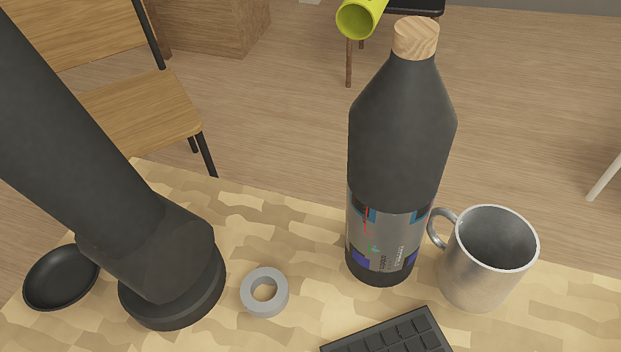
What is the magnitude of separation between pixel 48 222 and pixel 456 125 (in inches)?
70.94

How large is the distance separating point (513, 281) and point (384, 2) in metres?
0.466

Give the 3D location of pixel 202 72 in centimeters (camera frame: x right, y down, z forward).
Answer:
(-62.7, -60.1, 227.1)

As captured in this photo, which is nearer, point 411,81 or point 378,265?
point 411,81

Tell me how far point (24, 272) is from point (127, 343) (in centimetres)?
136.9

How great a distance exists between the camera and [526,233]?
406 mm

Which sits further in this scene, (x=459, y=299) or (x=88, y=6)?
(x=88, y=6)

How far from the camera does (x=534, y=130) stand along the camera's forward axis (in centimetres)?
182.4

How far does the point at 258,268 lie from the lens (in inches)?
18.71

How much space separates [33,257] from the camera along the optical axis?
1523 mm

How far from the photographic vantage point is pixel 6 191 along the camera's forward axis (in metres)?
1.754

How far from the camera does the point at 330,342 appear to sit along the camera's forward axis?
43.4cm

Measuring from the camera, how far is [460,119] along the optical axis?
1.901 metres

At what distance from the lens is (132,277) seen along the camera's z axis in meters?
0.359

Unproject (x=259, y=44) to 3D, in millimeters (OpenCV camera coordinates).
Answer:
(-316, -817, 2432)

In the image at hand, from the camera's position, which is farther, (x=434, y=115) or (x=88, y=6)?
(x=88, y=6)

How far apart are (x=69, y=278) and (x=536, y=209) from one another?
5.221ft
